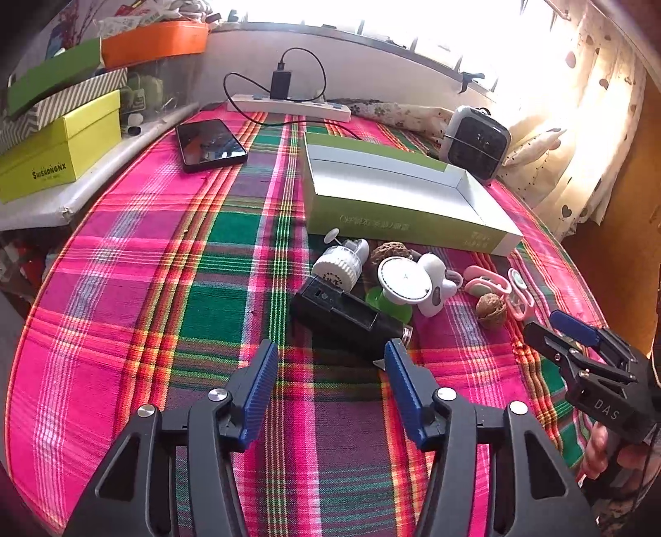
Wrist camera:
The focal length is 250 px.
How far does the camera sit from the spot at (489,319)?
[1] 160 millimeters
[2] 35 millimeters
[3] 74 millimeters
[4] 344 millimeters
[1] 160 millimeters

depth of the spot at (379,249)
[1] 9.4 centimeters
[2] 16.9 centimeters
[2] 16.9 centimeters

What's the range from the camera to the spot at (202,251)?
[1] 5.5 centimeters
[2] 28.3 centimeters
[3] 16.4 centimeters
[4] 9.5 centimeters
[3] 16.4 centimeters

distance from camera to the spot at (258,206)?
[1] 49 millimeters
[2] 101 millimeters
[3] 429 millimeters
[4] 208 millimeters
[4] 208 millimeters

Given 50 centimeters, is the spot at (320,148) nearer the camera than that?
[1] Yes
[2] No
[1] Yes

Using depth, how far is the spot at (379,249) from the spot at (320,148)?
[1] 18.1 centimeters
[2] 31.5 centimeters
[1] 18.1 centimeters

